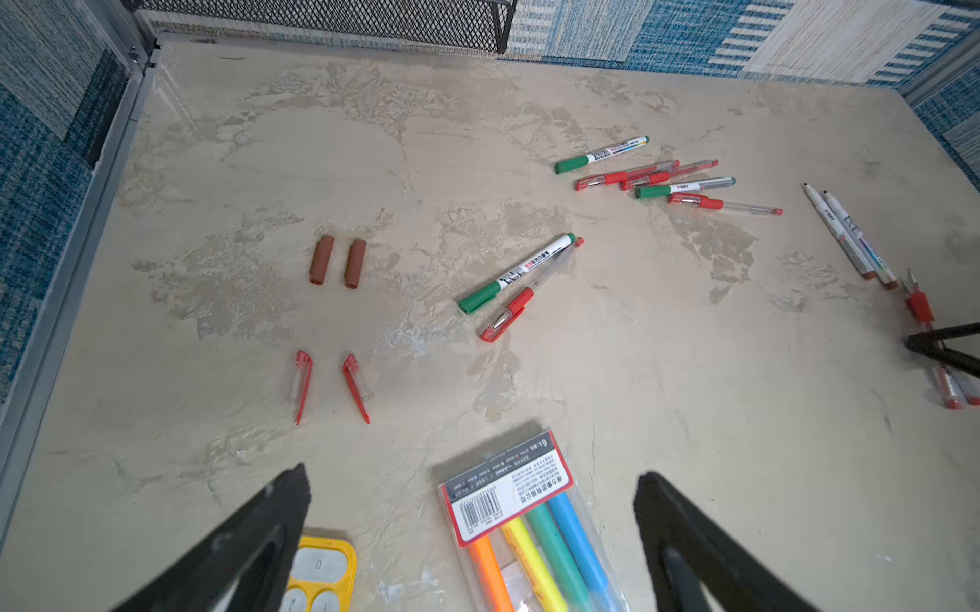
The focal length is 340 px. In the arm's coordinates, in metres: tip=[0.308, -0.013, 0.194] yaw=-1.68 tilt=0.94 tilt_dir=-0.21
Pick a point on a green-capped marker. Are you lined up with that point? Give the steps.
Green-capped marker: pixel (614, 149)
Spot straight below the gripper: (435, 485)
Error right in the picture ≈ 0.199 m
Error up in the picture ≈ 0.332 m
Picture right, in the arm's axes = (cos(yaw), sin(yaw)) = (cos(-1.68), sin(-1.68)) = (-0.109, -0.994)
Picture up, in the arm's axes = (-sin(yaw), cos(yaw)) = (0.994, -0.109)
Move = error right × picture right + error up × picture up = 0.199 × (-0.109, -0.994) + 0.332 × (0.994, -0.109) = (0.308, -0.234) m
New position = tip + move = (0.308, -0.013) + (0.308, -0.234) = (0.616, -0.247) m
Length of the move = √(0.308² + (-0.234)²) = 0.387 m
Lined up (within 0.02 m)? 0.387 ≥ 0.02, so no
